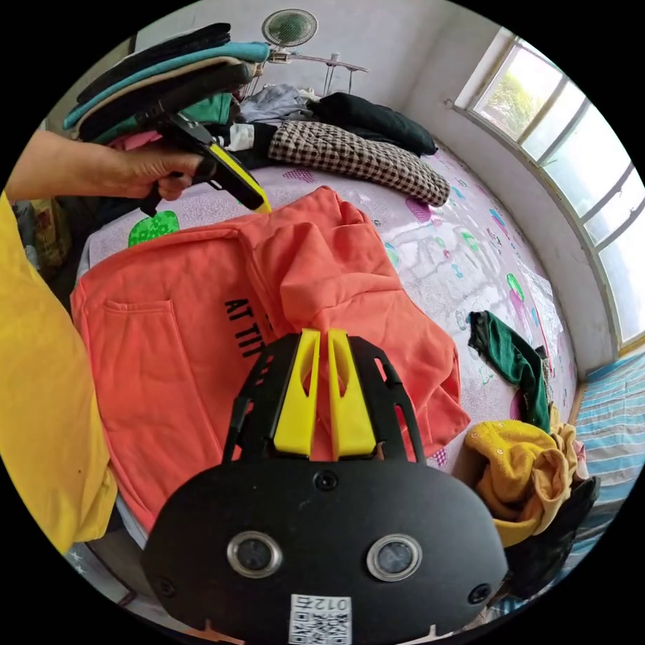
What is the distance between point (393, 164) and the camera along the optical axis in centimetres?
45.2

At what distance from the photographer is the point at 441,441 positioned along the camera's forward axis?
0.892ft

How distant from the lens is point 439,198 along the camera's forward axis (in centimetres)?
51.4

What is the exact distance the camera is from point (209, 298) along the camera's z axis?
0.29m

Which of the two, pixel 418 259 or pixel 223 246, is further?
pixel 418 259

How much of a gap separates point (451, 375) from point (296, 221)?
419mm

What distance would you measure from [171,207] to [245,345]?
1.247ft

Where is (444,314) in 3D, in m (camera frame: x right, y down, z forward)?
(0.292, -0.021, 0.417)

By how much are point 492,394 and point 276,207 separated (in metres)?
0.71

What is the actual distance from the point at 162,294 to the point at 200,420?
0.22 metres

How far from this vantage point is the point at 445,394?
0.31 metres

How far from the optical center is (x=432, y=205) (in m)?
0.55

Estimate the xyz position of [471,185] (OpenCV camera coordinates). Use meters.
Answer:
(1.021, -0.942, 0.918)

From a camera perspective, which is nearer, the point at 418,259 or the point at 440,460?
the point at 440,460

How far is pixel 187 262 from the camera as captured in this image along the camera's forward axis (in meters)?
0.30

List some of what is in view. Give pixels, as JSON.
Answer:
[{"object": "fan", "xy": [290, 27]}, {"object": "folded orange cloth", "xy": [320, 279]}]

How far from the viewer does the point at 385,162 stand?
1.461 ft

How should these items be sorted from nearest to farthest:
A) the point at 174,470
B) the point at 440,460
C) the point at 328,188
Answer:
the point at 174,470 < the point at 440,460 < the point at 328,188
